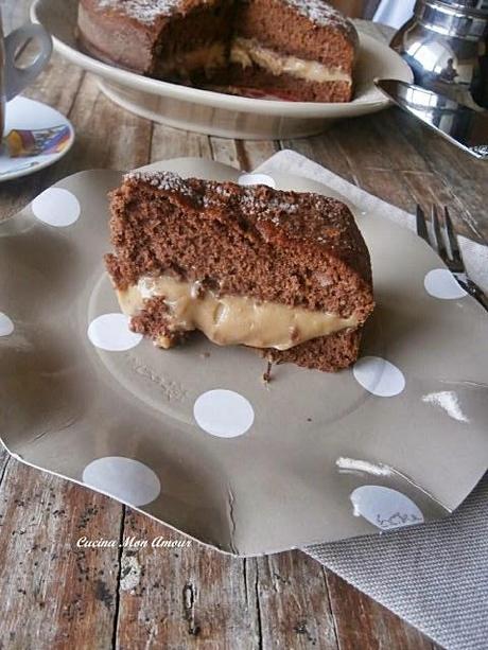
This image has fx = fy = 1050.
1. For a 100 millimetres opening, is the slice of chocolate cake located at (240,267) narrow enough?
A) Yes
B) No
A
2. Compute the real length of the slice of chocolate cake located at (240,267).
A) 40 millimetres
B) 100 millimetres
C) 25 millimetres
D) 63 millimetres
B
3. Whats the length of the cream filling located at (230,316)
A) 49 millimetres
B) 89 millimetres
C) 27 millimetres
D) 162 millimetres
B
